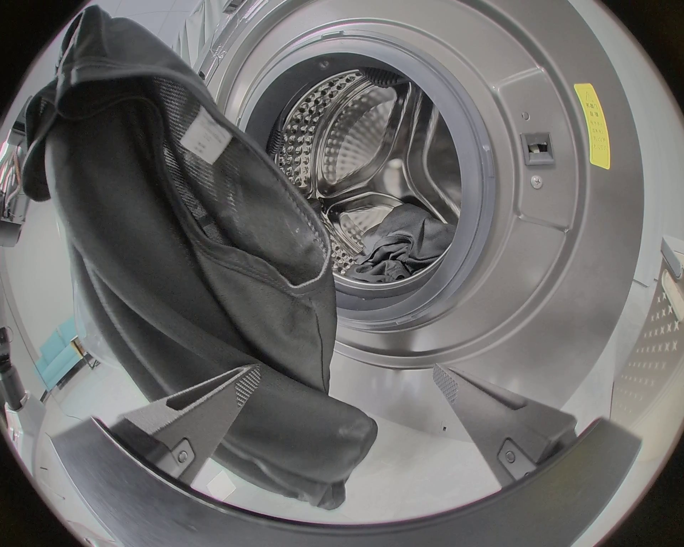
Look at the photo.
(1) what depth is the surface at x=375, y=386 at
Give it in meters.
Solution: I'd estimate 0.288 m.
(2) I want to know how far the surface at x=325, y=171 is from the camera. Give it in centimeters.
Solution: 48.6 cm or so.
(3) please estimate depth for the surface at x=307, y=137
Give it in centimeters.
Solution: It's about 41.6 cm away.
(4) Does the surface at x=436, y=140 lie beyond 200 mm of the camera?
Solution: yep
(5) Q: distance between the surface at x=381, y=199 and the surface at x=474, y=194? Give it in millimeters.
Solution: 351 mm
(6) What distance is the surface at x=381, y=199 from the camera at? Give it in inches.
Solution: Roughly 17.0 in.
